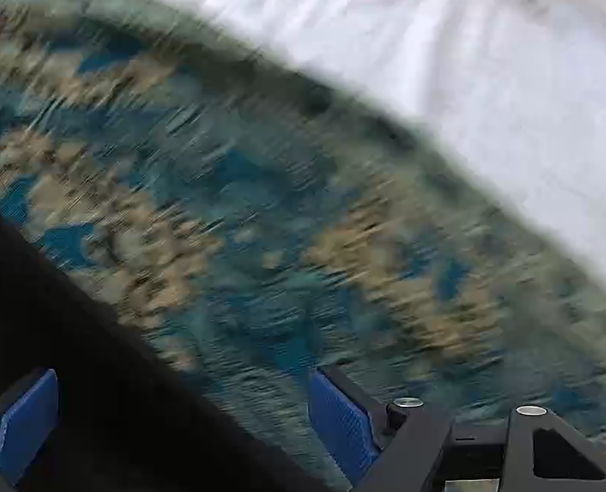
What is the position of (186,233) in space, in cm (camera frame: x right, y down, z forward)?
(-5.2, -0.6, 24.9)

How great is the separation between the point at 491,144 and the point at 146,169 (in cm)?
31.5

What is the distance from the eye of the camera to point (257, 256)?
260 millimetres

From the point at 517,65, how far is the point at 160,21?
48.4 centimetres

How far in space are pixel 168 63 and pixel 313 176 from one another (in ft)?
0.351

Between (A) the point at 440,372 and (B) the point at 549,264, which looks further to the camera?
(B) the point at 549,264

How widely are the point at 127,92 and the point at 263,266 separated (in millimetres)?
122

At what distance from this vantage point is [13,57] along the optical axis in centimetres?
26.4

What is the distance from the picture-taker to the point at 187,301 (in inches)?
9.01

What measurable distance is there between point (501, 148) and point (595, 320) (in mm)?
170

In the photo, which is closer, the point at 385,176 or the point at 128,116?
the point at 128,116

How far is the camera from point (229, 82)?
0.319 m

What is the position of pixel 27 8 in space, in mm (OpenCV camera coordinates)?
(-162, -147, 291)

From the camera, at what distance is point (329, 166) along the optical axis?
31.7 cm

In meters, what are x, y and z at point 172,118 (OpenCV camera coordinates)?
(-0.068, -0.068, 0.287)

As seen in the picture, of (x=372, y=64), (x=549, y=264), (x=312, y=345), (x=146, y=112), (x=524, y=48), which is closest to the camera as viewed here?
(x=312, y=345)

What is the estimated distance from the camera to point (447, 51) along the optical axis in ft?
1.806

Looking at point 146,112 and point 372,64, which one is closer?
point 146,112

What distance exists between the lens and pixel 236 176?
284 mm

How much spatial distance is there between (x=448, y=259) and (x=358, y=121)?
10.0 cm

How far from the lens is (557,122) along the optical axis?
23.19 inches

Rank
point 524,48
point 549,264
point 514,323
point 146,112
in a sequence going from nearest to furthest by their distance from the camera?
point 146,112 → point 514,323 → point 549,264 → point 524,48

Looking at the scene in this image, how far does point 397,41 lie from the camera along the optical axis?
502 mm
